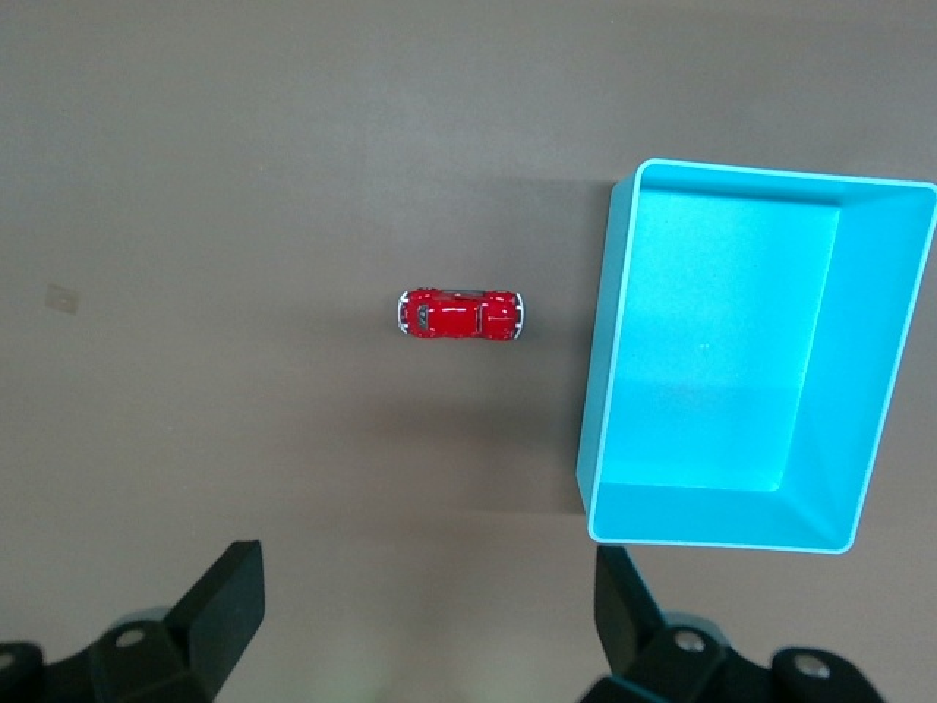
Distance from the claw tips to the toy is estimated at 343mm.
